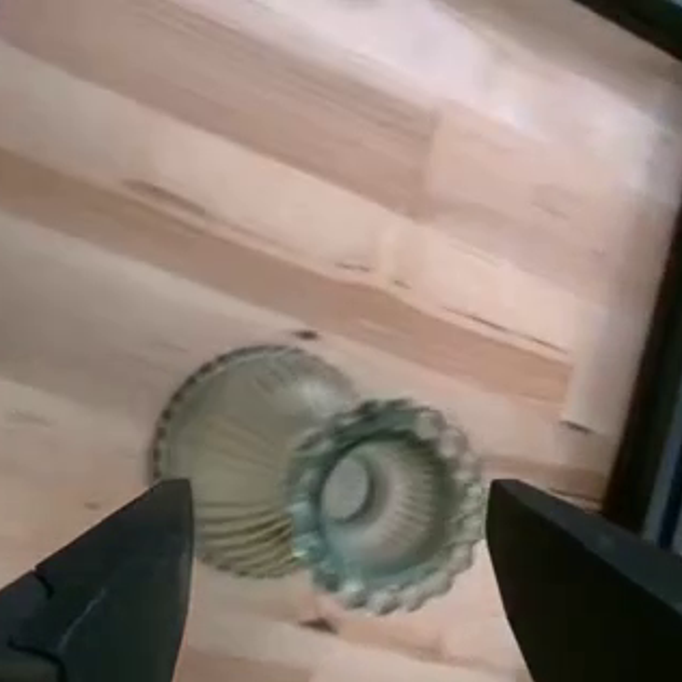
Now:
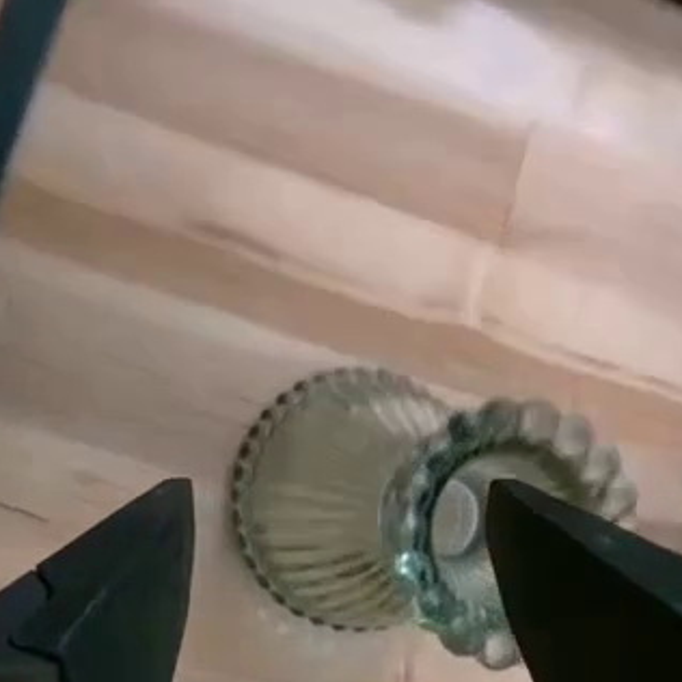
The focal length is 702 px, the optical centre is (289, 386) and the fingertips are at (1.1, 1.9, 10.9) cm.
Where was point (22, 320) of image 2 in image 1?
out of view
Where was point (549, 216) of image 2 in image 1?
[455, 192]
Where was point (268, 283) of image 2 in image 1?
[198, 242]
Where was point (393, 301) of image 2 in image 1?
[313, 262]
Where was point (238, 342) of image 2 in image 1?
[170, 295]
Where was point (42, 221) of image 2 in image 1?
out of view
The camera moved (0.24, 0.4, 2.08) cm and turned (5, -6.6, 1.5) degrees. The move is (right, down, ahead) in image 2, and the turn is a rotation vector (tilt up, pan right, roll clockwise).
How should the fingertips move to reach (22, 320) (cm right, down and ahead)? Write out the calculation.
Same point in image 1: out of view, so can't triangulate
Depth ≈ 17.8 cm
Right of the camera = (x - centre x) · depth / focal length = (22 - 289) · 17.8 / 702 = -6.8 cm
Down from the camera = (y - centre y) · depth / focal length = (320 - 386) · 17.8 / 702 = -1.7 cm
From the fingertips = (right, down, depth) - fingertips = (-6.8, -1.7, 17.8) - (1.1, 1.9, 10.9) = (-7.9, -3.6, 6.9) cm
Would closing now pinch that exact spot? no
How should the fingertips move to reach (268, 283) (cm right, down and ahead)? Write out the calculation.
Same point in image 1: (198, 242)
Lens distortion: small
Without the rotation = (198, 242) rotated by (-5, 6.6, -1.5) degrees = (277, 307)
Shift in y = 307 - 283 = 24 px
Pixels from centre = 307 - 386 = -79 px
Depth = (focal length · move down - pixels from centre · move ahead) / shift = (702 · 0.4 - (-79) · 2.08) / 24 = (280.8 - (-164.32)) / 24 = 445.12 / 24 = 18.5 cm
Right of the camera = (x - centre x) · depth / focal length = (268 - 289) · 18.5 / 702 = -0.6 cm
Down from the camera = (y - centre y) · depth / focal length = (283 - 386) · 18.5 / 702 = -2.7 cm
From the fingertips = (right, down, depth) - fingertips = (-0.6, -2.7, 18.5) - (1.1, 1.9, 10.9) = (-1.7, -4.6, 7.6) cm
Would closing now pinch that exact spot? no
